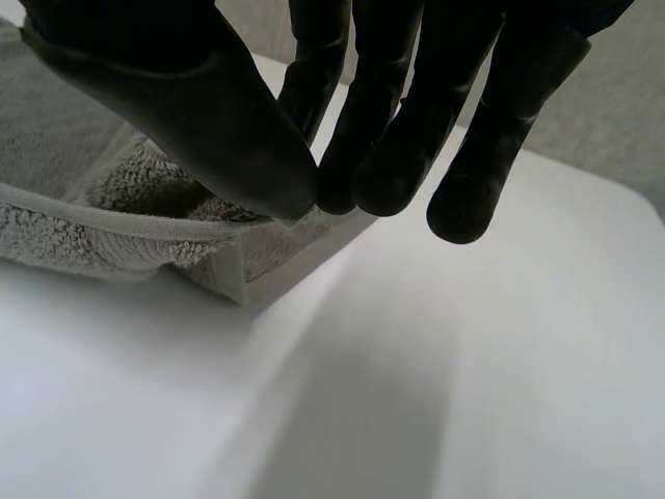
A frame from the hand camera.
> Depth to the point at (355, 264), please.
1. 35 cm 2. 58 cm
1.
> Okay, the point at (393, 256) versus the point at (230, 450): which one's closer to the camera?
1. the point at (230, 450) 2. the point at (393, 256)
1.
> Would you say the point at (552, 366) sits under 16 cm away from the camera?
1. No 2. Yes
1.
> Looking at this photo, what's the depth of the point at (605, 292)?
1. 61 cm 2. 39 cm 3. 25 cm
2.
